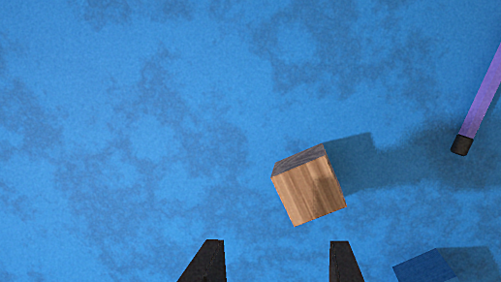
pointing line of jaws within 4.6 cm of the block at (307, 185)
Return JSON.
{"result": true}
Is the spot at pixel (180, 191) leftwards compared to the claw? Return JSON.
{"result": true}
What's the distance from my viewpoint to the block at (307, 185)? Report lengths in centimetres. A rough figure will do. Return JSON.
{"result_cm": 18}
if the hand moves 3.6 cm straight ahead, does it still fall short of the spot at pixel (180, 191)
Return JSON.
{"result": true}
